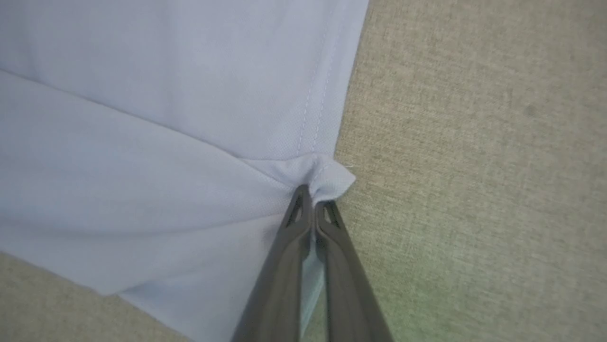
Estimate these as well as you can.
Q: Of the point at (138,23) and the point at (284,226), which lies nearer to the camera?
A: point at (284,226)
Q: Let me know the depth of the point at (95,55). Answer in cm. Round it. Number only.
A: 12
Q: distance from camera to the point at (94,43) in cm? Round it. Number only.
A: 12
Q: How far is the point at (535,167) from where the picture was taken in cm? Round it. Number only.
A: 9
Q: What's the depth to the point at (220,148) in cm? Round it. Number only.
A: 11
